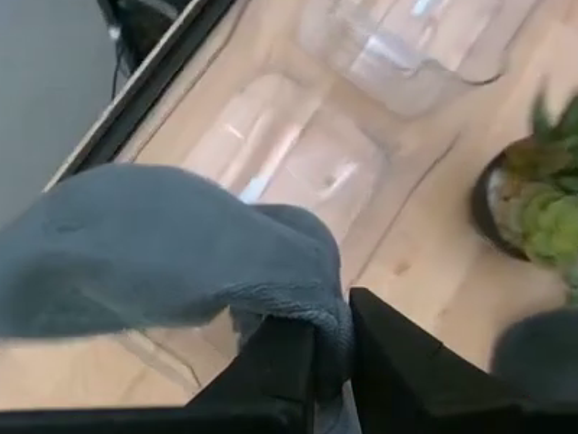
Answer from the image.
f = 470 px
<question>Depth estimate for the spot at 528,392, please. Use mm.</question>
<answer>That's 377 millimetres.</answer>
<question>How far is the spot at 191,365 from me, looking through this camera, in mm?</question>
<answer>Roughly 368 millimetres.</answer>
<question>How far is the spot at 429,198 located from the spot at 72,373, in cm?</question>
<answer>Around 32.7 centimetres, point to point.</answer>
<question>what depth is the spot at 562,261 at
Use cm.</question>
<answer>Somewhere near 34.8 centimetres.</answer>
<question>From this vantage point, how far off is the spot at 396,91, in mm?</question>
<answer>Estimated at 424 millimetres.</answer>
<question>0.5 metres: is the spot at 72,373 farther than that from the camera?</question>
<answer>No.</answer>
